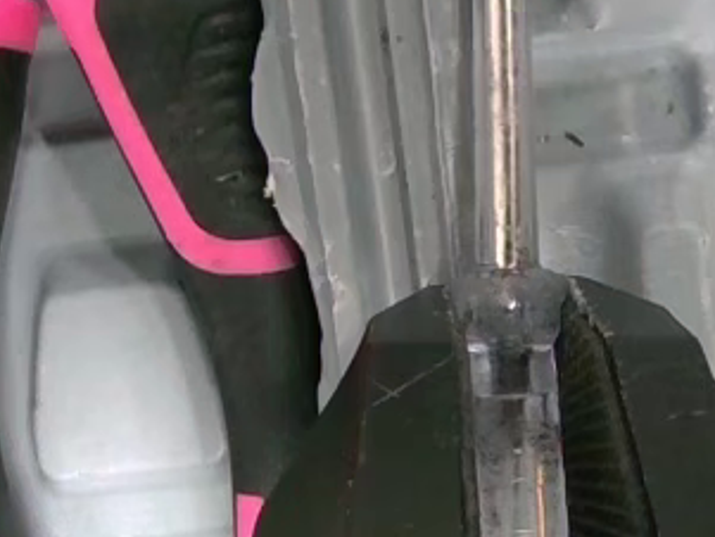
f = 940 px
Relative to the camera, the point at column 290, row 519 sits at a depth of 7 centimeters.
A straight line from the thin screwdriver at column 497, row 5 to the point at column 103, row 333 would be 6 centimeters long.
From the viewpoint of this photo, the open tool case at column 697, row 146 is 11 centimeters away.
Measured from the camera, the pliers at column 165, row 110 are 11 centimeters away.
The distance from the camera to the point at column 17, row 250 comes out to 12 centimeters.
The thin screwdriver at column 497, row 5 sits 10 centimeters from the camera.
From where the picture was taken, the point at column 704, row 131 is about 11 centimeters away.
